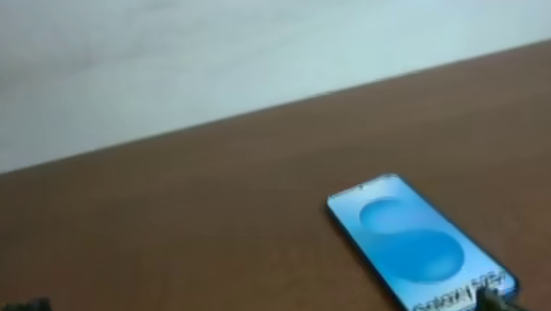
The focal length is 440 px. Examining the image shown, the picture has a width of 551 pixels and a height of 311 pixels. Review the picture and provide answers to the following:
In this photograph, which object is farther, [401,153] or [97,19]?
[97,19]

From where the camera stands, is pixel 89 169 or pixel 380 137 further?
pixel 89 169

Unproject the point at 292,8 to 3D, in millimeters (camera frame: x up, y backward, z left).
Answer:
(190, -573, -22)

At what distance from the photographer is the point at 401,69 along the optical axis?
632 mm

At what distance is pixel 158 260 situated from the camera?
0.388 metres

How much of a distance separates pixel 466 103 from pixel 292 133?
21.0 cm

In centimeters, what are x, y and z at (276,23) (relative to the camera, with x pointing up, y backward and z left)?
(17.2, -57.9, -0.1)

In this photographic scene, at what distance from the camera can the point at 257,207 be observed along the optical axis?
0.428m

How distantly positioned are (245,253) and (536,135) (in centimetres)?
31.0

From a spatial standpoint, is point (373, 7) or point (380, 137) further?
point (373, 7)

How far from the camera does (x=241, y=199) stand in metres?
0.445

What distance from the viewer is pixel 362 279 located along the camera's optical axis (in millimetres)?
322

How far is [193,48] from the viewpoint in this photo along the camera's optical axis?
1.900 feet

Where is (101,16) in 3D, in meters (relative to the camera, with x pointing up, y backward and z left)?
(0.173, -0.547, 0.217)

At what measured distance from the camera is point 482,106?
511 millimetres

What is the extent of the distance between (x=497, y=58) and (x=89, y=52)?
55.2cm

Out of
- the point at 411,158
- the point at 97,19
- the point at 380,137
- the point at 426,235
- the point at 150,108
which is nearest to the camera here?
the point at 426,235

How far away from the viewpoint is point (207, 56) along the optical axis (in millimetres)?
586

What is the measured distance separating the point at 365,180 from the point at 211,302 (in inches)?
7.44

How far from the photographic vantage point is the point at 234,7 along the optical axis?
56.3cm

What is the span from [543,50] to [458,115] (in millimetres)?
218

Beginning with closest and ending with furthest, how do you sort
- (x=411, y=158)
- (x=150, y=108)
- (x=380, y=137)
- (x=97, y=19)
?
(x=411, y=158)
(x=380, y=137)
(x=97, y=19)
(x=150, y=108)

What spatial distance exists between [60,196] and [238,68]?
280mm
